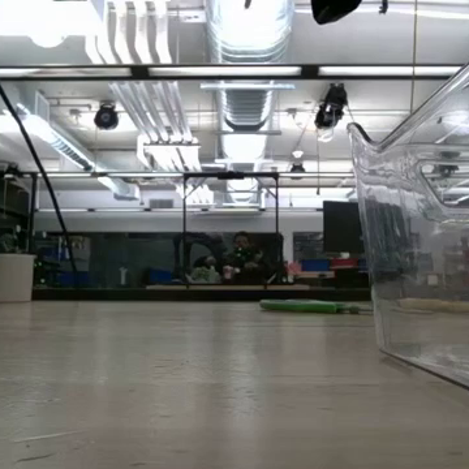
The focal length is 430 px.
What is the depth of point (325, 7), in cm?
32.9
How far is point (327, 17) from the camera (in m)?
0.342
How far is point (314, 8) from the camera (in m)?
0.349
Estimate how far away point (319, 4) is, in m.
0.349
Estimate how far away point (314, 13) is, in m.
0.349
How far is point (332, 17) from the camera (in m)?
0.343
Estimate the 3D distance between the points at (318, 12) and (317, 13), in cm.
0.3
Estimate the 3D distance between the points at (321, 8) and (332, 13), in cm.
1.0
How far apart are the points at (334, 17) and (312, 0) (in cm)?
2.5
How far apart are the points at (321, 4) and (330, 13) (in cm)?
2.4
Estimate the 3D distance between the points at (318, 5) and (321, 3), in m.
0.003
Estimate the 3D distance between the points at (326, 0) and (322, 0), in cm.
0.3
